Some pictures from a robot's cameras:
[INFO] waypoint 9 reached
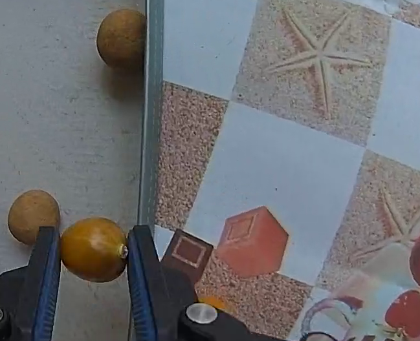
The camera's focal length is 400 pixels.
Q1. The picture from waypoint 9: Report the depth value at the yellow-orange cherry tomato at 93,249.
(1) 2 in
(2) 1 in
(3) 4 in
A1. 3

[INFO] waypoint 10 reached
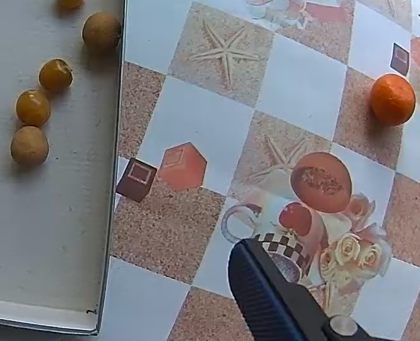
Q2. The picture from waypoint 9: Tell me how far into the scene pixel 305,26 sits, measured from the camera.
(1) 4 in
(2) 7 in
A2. 2

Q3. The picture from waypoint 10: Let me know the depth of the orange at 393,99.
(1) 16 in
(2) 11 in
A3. 2

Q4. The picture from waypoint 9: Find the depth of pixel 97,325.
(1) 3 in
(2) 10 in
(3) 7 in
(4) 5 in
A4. 3

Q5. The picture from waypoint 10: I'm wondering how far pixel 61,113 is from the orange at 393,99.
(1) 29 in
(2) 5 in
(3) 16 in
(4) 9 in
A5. 4

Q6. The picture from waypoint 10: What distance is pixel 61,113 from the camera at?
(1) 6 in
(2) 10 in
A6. 2

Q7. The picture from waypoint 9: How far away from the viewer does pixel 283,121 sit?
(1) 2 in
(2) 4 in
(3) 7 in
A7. 3

